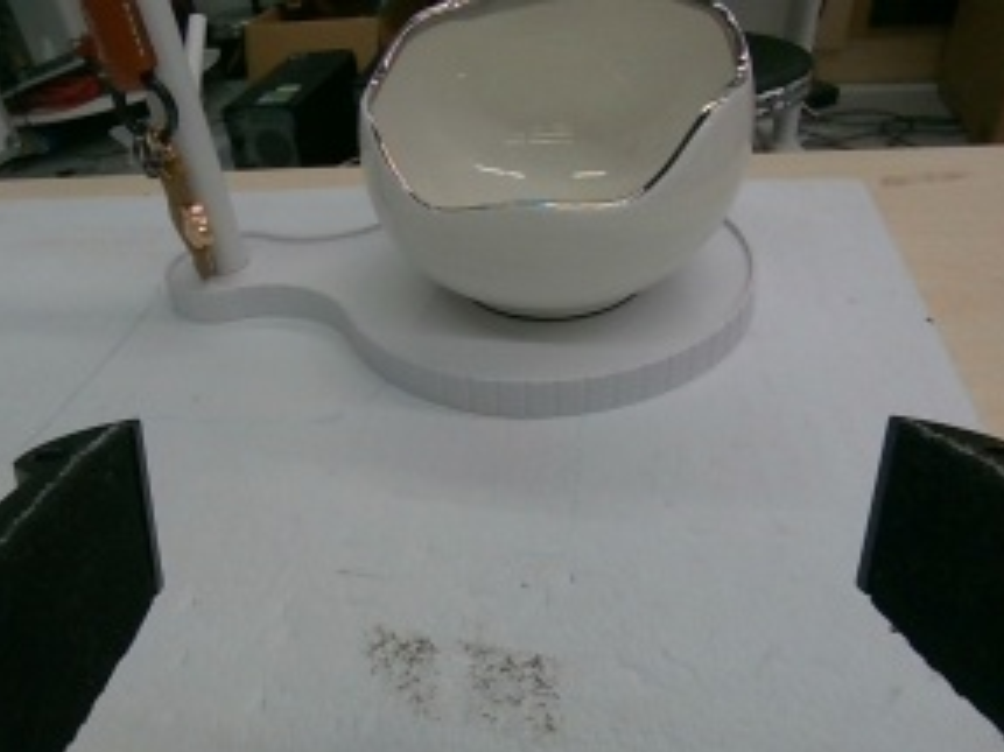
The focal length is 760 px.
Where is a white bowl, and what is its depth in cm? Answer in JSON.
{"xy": [557, 110], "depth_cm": 31.1}
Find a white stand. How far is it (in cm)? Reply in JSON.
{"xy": [484, 362], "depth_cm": 26.9}
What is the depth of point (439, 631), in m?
0.202
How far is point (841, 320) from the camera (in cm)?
28.4
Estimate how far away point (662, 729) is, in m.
0.173
